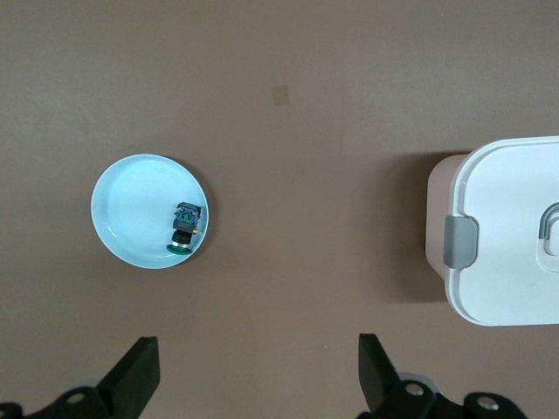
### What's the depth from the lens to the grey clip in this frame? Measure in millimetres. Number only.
404

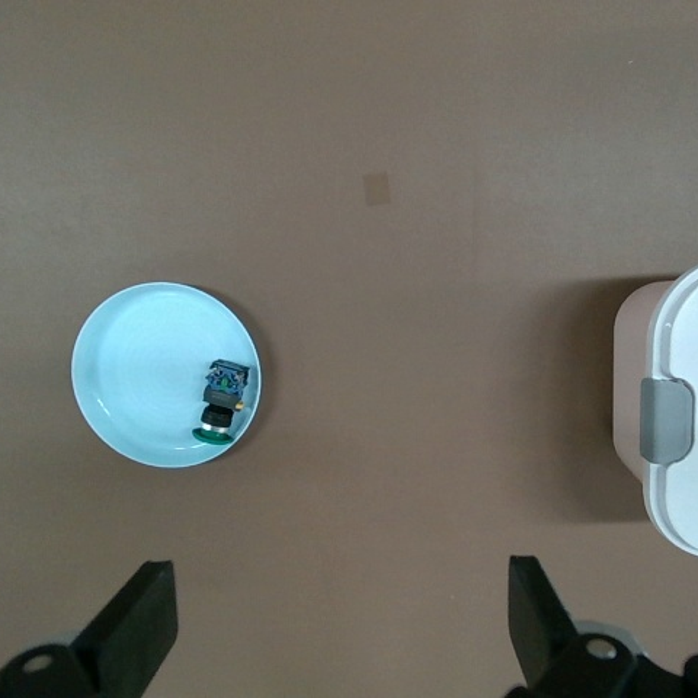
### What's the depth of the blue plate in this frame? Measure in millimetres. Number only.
568

